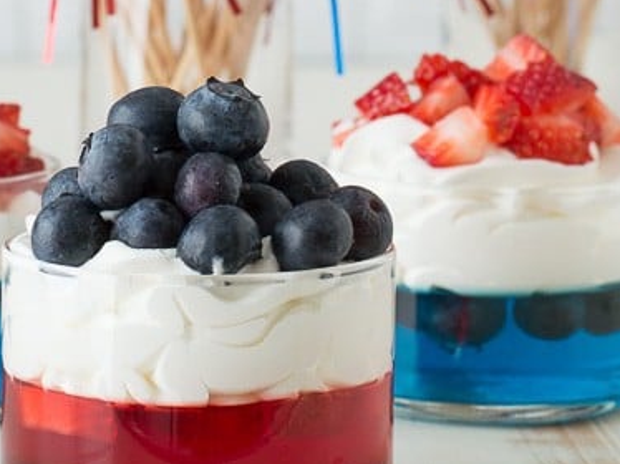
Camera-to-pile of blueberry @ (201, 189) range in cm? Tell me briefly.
66.3 centimeters or so.

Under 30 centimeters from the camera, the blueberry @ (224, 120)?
nope

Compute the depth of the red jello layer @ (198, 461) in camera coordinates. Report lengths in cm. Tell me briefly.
Looks like 66.0 centimeters.

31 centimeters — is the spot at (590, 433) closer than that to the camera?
nope

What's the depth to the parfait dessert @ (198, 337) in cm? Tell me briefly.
Estimated at 66.1 centimeters.

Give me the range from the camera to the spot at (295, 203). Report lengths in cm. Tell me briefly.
Approximately 68.3 centimeters.

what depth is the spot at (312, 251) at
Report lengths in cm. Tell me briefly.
66.4 centimeters from the camera.

